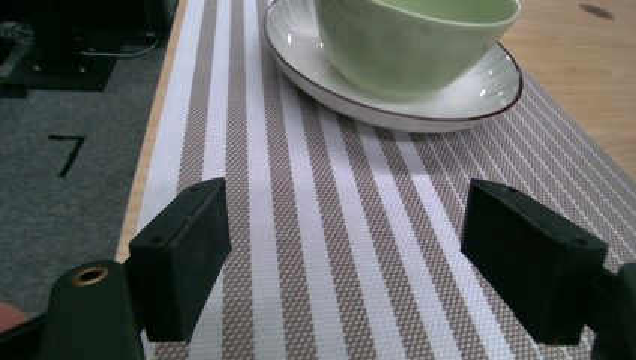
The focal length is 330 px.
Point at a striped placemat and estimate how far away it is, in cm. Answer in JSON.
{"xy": [350, 282], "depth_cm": 13.9}
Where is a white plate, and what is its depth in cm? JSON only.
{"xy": [453, 108], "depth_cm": 22.2}
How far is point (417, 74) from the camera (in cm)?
18.0
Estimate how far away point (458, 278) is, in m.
0.148
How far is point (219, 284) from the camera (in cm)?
12.9
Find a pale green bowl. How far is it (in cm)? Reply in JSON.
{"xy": [405, 44], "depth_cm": 16.3}
